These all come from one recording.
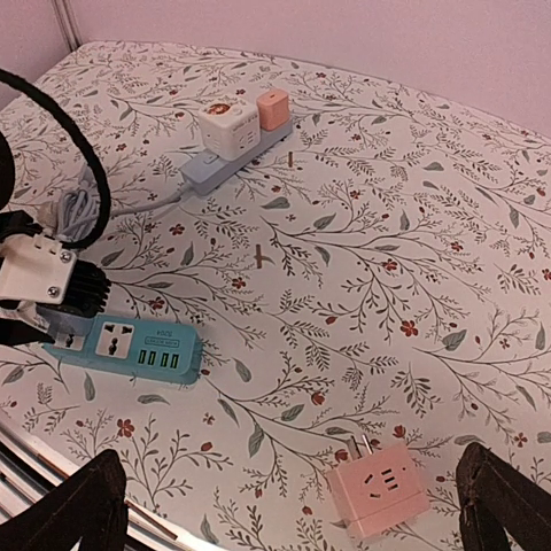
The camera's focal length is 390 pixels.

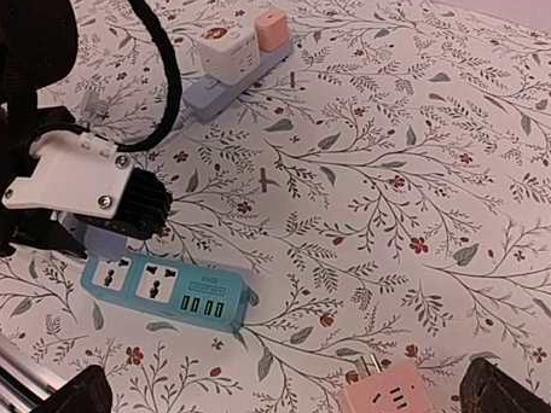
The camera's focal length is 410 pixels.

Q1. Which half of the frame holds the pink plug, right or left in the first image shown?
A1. right

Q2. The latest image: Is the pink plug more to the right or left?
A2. right

